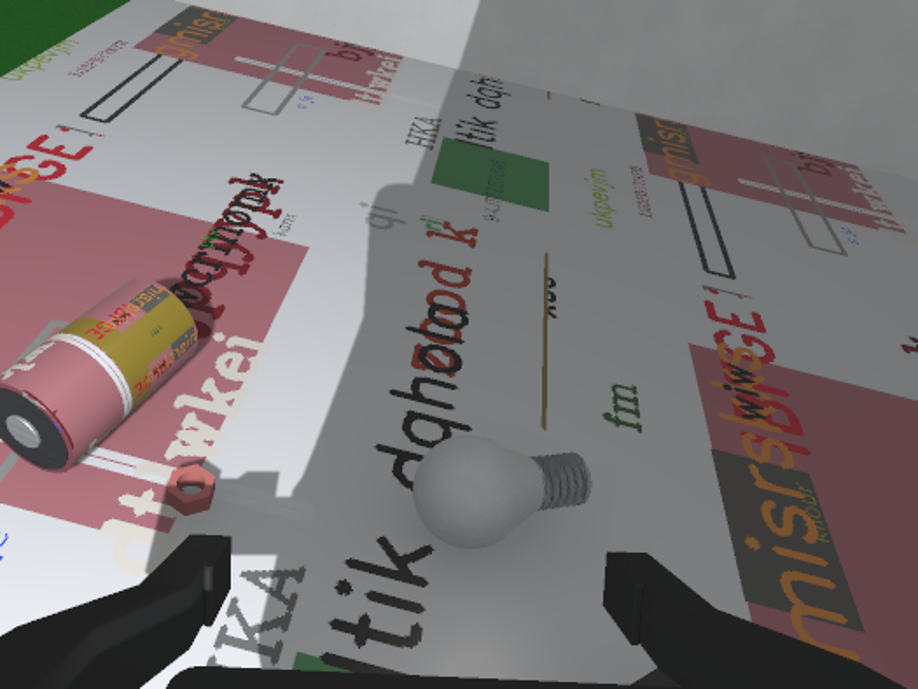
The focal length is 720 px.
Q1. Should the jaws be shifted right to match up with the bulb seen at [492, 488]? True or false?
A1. true

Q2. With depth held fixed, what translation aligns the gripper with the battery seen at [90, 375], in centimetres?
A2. left 9.1 cm and up 3.6 cm

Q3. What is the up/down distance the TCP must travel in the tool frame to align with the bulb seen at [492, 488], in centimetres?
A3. up 0.5 cm

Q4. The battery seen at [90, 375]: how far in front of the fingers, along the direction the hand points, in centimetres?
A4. 5.6 cm

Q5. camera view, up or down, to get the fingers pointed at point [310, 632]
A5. down

